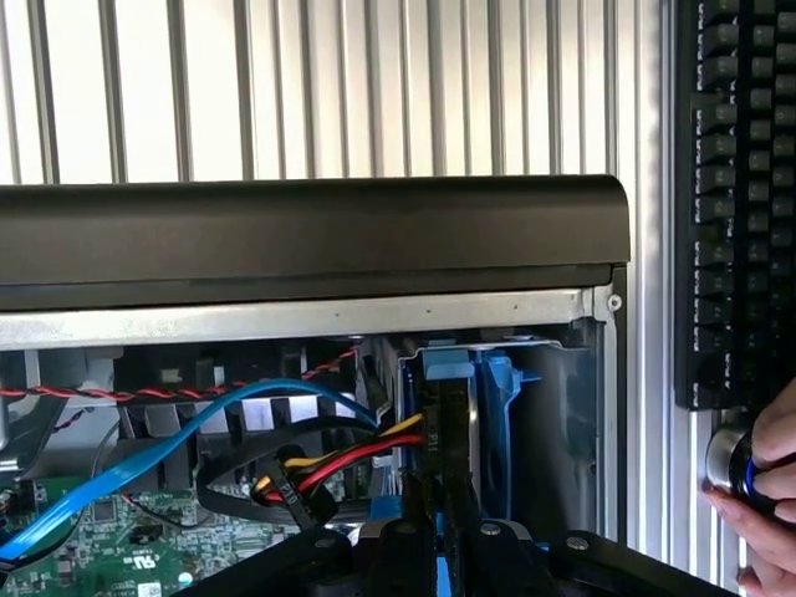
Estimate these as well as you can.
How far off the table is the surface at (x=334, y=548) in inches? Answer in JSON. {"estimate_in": 9.0}
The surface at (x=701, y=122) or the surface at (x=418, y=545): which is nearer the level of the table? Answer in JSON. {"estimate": "surface at (x=701, y=122)"}
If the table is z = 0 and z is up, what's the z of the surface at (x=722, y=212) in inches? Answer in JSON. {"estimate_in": 1.4}
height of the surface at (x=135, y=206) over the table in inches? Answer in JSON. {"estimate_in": 6.7}
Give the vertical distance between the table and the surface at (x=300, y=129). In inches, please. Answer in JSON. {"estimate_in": 0.0}
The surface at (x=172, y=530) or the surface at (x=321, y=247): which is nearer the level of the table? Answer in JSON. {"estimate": "surface at (x=172, y=530)"}
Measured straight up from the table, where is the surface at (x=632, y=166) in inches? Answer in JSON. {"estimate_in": 0.0}
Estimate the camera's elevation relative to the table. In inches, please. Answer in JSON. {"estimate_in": 12.7}
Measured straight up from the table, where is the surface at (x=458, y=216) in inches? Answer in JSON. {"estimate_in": 6.8}
